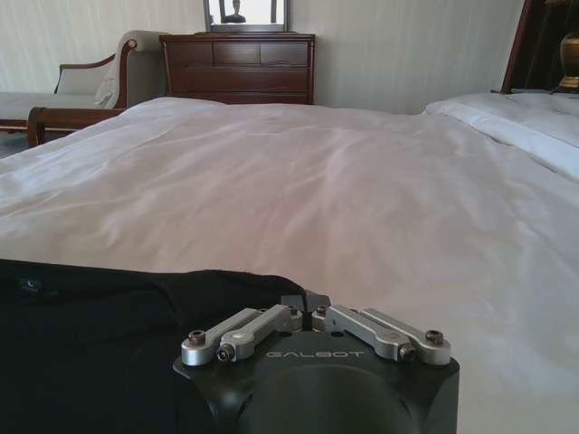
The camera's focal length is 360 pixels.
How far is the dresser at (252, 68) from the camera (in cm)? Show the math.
True size ≈ 109.0 cm
Edge pixels: (166, 68), (313, 68)
Size in the image = 313 − 166 = 147 px
Distance from the camera = focal length × true size ÷ size in the image = 360 × 109.0 ÷ 147 = 266.9 cm
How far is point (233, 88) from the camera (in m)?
2.653
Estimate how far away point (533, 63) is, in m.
2.650
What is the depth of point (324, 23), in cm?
282.4
